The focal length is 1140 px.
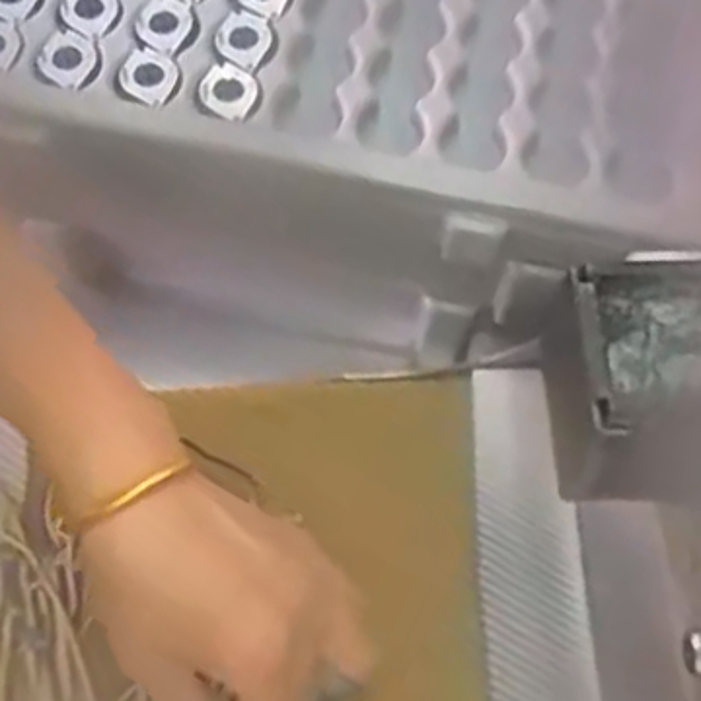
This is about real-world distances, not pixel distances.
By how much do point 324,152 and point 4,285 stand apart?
0.467ft

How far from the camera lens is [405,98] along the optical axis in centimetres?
50.1

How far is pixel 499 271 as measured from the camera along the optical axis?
49.1cm

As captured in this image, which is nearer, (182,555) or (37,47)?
(182,555)

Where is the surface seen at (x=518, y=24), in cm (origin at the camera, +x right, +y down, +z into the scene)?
(7.7, -14.9, 51.0)

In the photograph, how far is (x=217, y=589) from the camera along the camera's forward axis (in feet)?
1.233

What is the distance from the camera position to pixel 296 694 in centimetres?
39.5

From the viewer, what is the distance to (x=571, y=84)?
0.493 metres

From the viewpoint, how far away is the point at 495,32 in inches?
20.06

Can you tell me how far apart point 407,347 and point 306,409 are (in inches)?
4.09

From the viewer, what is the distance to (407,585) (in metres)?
0.474

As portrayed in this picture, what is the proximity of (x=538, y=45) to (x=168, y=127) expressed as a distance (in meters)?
0.171

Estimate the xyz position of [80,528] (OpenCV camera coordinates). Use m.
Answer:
(-0.090, 0.059, 0.387)

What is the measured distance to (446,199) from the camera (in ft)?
1.500

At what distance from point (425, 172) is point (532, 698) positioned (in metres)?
0.211

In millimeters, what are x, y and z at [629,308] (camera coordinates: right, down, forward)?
(88, -13, 358)

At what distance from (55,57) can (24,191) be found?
6.1 centimetres

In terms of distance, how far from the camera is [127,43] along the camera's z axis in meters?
0.493

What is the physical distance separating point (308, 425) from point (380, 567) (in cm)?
6.7

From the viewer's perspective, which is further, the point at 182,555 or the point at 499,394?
the point at 499,394

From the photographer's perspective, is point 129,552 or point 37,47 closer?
point 129,552
